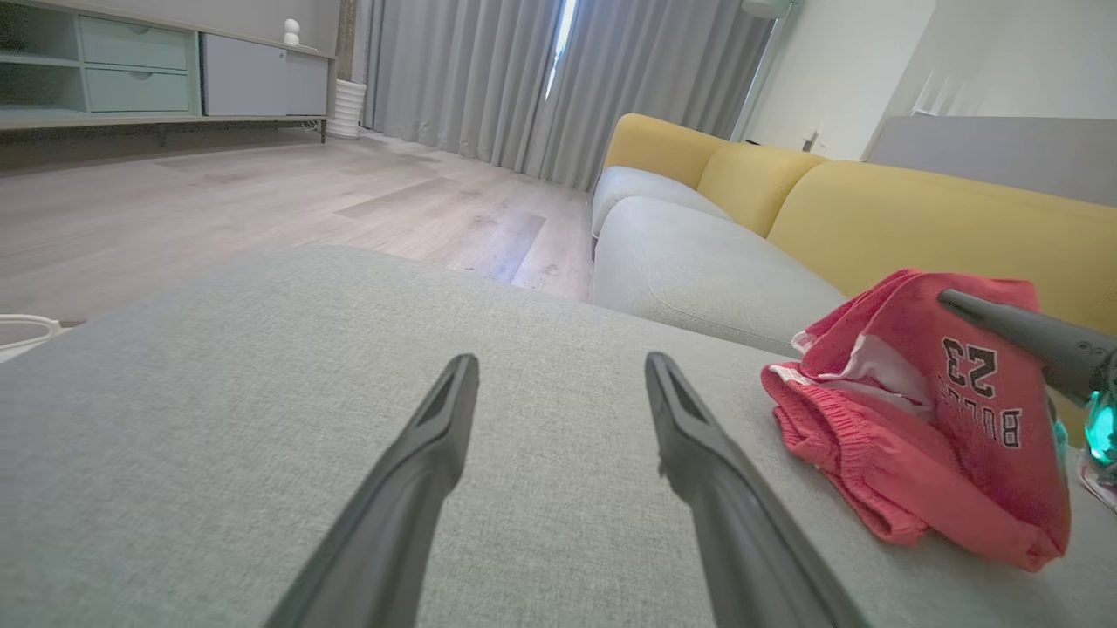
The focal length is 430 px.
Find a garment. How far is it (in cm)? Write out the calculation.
Location: (913, 412)
Endpoints: (890, 276), (929, 527)
Span in pixels = √((929 − 890)² + (527 − 276)²) = 254 px
Physical span ≈ 15.1 cm
Depth = focal length × physical span ÷ span in pixels = 430 × 15.1 ÷ 254 = 25.6 cm
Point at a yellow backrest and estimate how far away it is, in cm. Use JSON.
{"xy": [750, 177], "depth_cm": 190.8}
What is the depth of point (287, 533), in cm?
17.0
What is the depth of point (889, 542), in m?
0.236
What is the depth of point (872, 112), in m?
1.665
